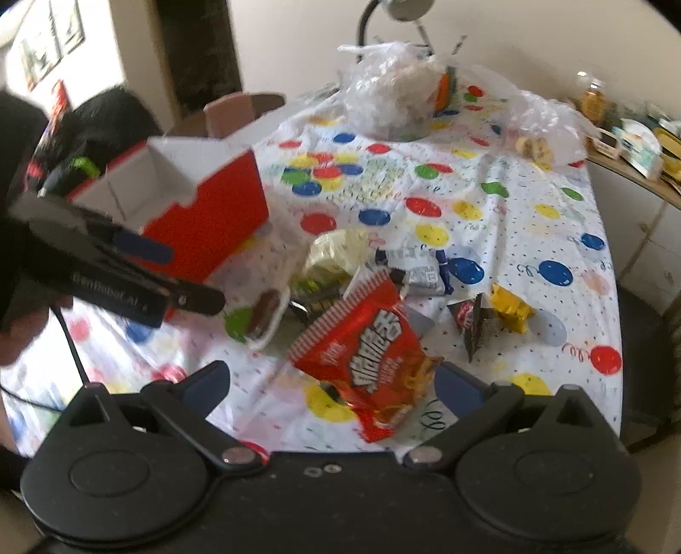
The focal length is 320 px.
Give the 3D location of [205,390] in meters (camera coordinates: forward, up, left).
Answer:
(0.102, -0.036, 0.046)

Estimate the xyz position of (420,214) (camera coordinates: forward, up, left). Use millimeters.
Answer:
(407, 101, -116)

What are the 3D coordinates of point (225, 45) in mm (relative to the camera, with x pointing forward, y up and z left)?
(2235, 2334, 1044)

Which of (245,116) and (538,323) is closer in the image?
(538,323)

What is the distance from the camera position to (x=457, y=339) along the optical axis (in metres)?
0.283

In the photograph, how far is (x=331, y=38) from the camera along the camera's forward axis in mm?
850

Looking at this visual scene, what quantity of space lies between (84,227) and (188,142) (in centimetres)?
31.2

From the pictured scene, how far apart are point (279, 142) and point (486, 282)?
1.609 ft

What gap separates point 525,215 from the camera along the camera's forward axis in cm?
40.1

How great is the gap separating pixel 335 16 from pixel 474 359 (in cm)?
112.2

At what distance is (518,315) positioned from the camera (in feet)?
0.889

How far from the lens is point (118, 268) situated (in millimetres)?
124

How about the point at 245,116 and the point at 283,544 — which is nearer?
the point at 283,544

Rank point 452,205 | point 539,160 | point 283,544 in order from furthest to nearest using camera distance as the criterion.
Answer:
1. point 539,160
2. point 452,205
3. point 283,544

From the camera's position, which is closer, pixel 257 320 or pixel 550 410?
pixel 550 410

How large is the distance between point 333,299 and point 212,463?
0.235 m

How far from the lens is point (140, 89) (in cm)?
148.8

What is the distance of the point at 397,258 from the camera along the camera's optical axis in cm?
33.6

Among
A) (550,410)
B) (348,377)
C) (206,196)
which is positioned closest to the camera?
(550,410)

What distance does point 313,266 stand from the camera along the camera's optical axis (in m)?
0.318

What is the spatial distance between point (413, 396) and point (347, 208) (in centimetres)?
28.1

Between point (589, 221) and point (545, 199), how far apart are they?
8.8cm

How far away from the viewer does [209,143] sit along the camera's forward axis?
0.383m
